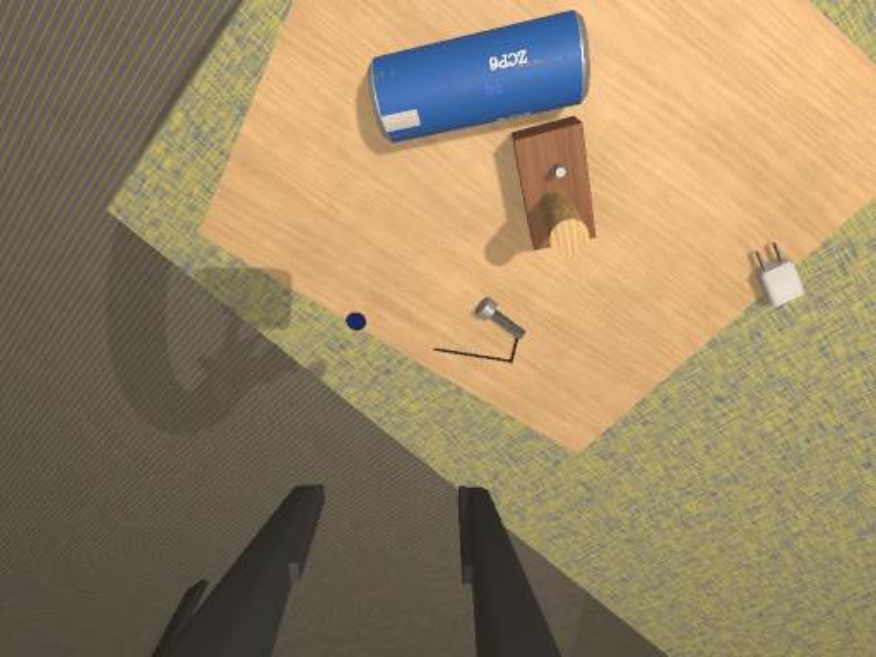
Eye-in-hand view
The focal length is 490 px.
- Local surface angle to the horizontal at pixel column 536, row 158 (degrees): 0
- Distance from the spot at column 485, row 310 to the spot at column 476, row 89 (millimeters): 173
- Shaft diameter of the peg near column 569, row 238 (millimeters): 23
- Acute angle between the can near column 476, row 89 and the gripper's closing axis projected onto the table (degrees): 12
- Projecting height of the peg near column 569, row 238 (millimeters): 67
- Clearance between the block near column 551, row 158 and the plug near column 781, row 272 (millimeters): 131
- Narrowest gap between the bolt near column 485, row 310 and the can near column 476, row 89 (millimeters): 140
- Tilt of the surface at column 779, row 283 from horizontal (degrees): 2
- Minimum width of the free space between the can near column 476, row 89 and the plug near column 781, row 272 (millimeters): 186
